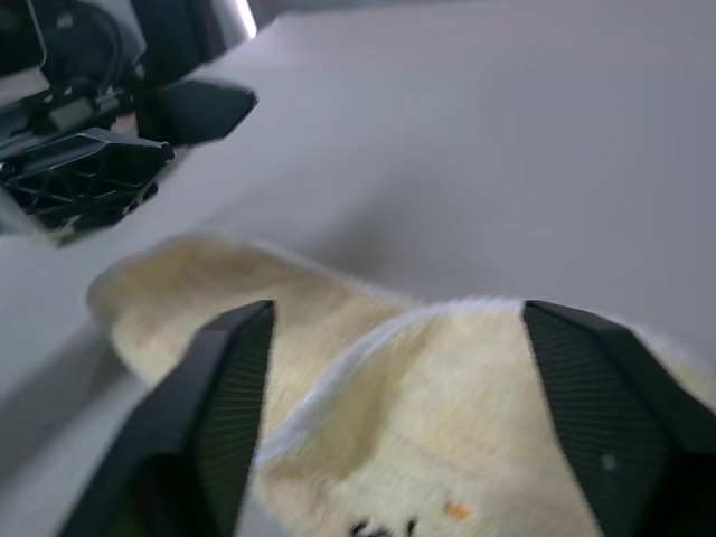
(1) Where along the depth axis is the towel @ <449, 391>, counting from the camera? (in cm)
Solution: Its depth is about 17.5 centimeters.
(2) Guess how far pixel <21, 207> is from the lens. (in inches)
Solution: Roughly 6.4 inches.
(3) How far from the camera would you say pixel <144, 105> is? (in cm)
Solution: Close to 21.7 centimeters.
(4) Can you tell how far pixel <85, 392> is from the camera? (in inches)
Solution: Maybe 10.2 inches.
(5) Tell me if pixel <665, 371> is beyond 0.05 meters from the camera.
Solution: yes
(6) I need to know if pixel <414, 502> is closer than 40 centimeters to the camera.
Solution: yes
